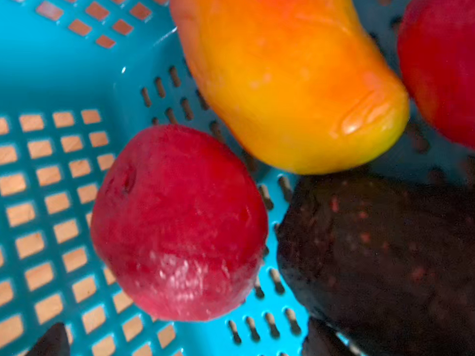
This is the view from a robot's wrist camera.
- gripper advance needed to reach the orange-yellow mango near 278,38: 1.0 inches.
- gripper advance needed to reach the red strawberry near 177,221: 0.5 inches.
- the dark avocado near 466,299 offset left or right of the jaws: Right by 2.1 inches.
- wrist cam up-down from the tool axis to the dark avocado near 466,299: Up by 1.4 inches.
- claw alignment to the red strawberry near 177,221: Left by 0.1 inches, up by 1.1 inches.
